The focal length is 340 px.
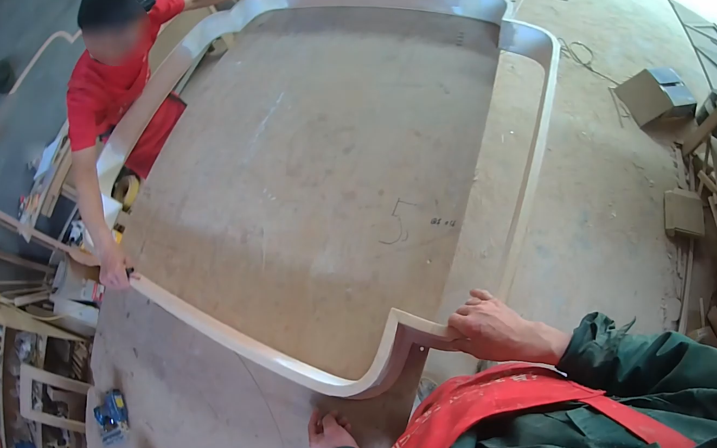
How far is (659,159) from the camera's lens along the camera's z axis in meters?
1.408

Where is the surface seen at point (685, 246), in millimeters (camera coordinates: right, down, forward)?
(1743, 38, 1150)

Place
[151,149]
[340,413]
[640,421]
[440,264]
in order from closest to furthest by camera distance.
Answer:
[640,421]
[340,413]
[440,264]
[151,149]

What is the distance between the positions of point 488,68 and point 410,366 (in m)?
0.805

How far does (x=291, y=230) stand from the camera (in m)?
0.752

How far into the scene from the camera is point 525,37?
0.763m

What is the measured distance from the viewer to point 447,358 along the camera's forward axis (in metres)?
1.181

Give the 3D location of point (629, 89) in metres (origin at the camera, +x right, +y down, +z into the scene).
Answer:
(1.753, -1.022, 1.581)

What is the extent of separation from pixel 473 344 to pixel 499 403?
15.4cm

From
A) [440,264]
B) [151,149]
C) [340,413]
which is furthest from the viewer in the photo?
[151,149]

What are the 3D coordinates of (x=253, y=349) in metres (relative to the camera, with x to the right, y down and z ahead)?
(-0.196, 0.217, 0.551)

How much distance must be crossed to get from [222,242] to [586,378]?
79.0 cm

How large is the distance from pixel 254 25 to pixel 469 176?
1.133m

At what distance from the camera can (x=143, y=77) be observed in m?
0.900

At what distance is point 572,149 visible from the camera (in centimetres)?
155.9

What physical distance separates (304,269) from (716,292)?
6.699ft

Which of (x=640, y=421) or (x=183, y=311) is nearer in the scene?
(x=640, y=421)

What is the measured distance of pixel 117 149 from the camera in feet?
3.245

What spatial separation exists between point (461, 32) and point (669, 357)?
1.060 metres

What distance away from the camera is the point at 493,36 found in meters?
0.878

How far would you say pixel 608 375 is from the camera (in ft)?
0.942

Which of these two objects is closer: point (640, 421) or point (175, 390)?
point (640, 421)
